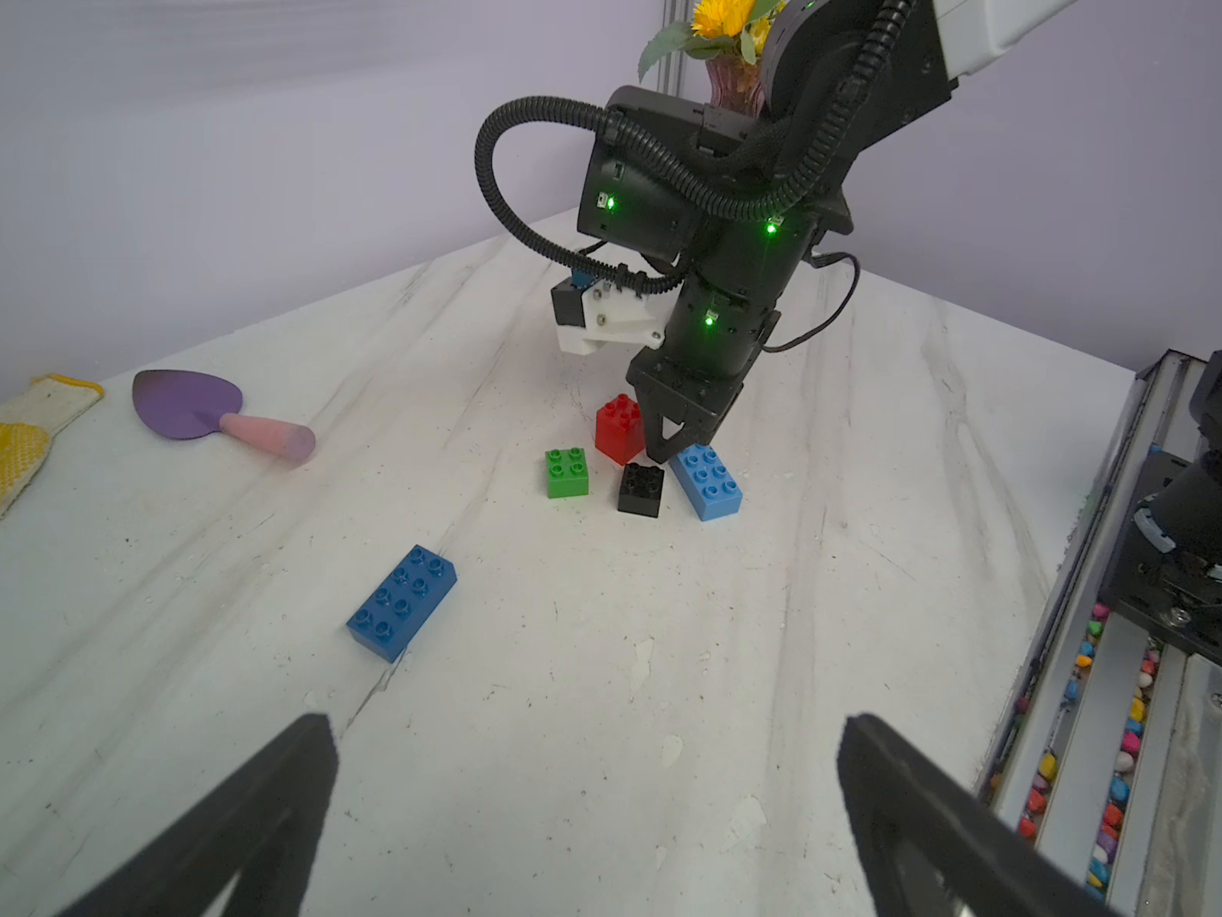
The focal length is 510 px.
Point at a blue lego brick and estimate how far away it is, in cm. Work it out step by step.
Pixel: (410, 594)
Edges: (380, 584), (426, 619)
Size in pixels = sqrt((426 - 380)^2 + (619 - 584)^2) = 58 px
Actual size: about 3.5 cm
Distance from the camera = focal length * actual size / size in pixels = 510 * 3.5 / 58 = 30.8 cm
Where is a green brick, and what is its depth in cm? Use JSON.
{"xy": [568, 482], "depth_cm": 40.6}
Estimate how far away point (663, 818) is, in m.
0.27
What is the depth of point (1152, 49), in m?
0.50
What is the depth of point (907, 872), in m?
0.08
